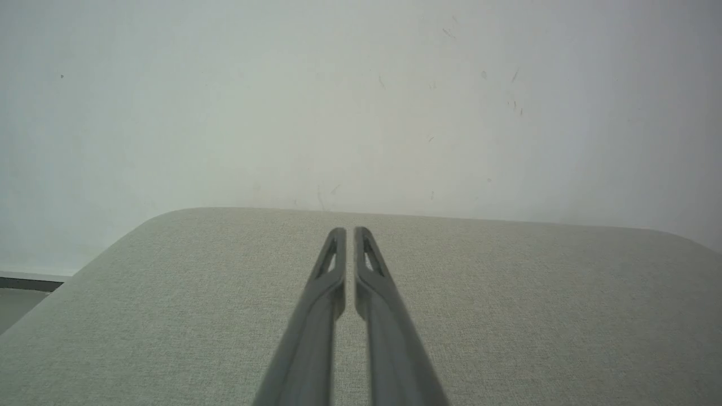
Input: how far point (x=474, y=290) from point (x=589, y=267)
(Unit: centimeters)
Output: approx 20.5 cm
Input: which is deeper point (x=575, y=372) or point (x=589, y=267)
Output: The more distant is point (x=589, y=267).
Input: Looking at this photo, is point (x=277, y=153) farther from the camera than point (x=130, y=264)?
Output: yes
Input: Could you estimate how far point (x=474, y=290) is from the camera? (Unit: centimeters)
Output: Close to 31.8 cm.
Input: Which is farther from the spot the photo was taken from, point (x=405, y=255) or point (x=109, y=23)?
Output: I think point (x=109, y=23).
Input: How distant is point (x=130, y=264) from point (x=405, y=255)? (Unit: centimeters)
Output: The distance is about 36.1 cm.
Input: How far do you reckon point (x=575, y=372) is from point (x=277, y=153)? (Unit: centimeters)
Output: About 62.0 cm.
